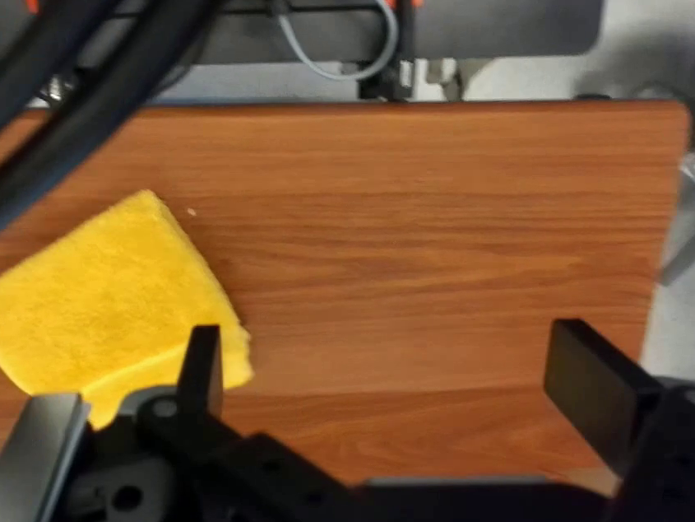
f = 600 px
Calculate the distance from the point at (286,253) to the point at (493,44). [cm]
23.6 cm
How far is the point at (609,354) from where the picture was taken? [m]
0.146 m
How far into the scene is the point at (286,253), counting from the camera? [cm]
48.8 cm
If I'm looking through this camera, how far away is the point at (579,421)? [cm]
15.3 cm
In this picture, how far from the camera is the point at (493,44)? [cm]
50.6 cm
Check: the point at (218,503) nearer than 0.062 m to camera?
no
